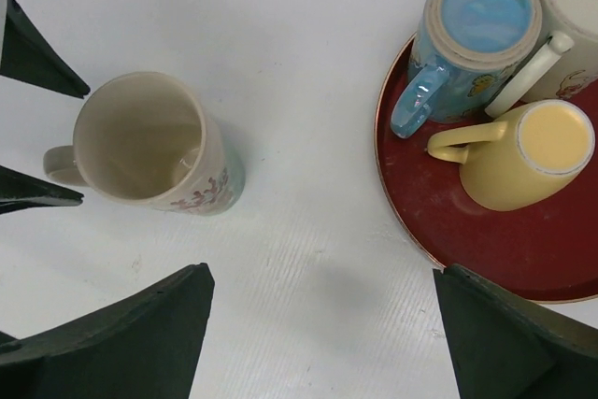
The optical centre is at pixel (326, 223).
Operator: Measured from the camera, what are the coordinates of the handle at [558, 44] along x right, y down, z forward? Please use centimetres.
Robot: (17.4, -12.8, 29.0)
Operator: Starting at the gripper's fingertips, how far do you go along each camera axis (x right, y down, z forward) to get to the yellow mug? Answer in centimetres as x, y, z.
Robot: (14.6, -6.4, 13.2)
